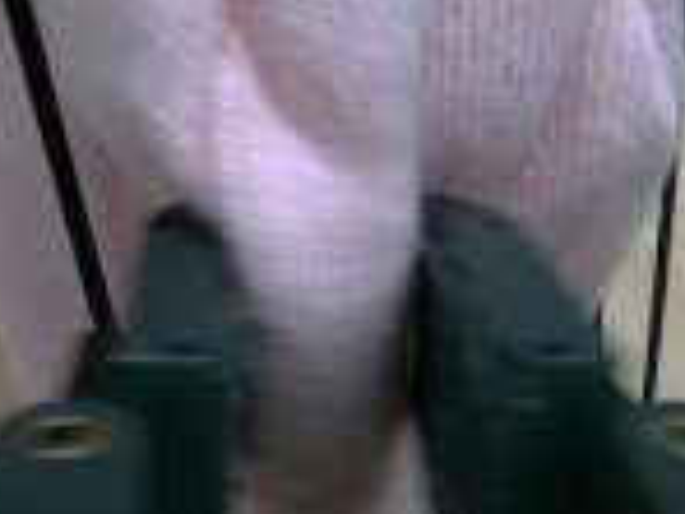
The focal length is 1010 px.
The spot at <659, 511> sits 65 millimetres from the camera.
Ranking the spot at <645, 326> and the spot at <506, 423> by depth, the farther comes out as the spot at <645, 326>.
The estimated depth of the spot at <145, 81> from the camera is 93 millimetres.
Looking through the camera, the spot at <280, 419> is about 97 millimetres away.
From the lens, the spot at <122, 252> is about 118 millimetres away.
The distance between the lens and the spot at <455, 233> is 97 millimetres.
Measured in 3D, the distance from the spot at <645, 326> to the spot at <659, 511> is 282 millimetres.
